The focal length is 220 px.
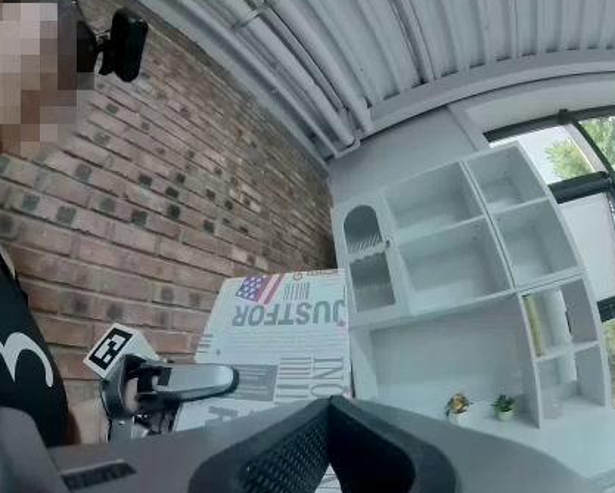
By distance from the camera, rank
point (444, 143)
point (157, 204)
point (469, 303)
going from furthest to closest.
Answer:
point (444, 143)
point (469, 303)
point (157, 204)

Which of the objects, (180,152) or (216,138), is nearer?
(180,152)

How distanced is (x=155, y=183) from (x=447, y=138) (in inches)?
66.54

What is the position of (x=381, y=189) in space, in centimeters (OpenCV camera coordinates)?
(35.7, -28.7, 106.8)

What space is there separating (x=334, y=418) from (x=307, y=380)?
110 millimetres

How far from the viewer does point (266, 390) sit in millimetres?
182

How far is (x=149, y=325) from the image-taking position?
43.1cm

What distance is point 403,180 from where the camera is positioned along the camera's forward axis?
1026 mm

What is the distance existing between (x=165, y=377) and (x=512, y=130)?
2345mm

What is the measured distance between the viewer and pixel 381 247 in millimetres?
954

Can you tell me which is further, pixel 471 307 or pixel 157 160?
pixel 471 307

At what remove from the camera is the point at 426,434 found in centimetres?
5.5

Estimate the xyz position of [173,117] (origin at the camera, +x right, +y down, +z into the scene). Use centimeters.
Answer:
(-46.2, -45.5, 68.9)

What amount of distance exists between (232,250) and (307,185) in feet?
2.681

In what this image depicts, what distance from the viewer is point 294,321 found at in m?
0.233

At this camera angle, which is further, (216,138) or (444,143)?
(444,143)

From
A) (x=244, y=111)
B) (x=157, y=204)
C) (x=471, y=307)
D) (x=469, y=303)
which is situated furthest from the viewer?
(x=244, y=111)

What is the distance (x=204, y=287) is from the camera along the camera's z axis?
23.14 inches

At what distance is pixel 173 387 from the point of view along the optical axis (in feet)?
0.569

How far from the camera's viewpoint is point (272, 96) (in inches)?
51.39

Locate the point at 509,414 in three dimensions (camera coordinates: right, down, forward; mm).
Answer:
(768, 611, 497)

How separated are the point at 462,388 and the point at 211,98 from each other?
172.4cm

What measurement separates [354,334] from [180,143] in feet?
3.296
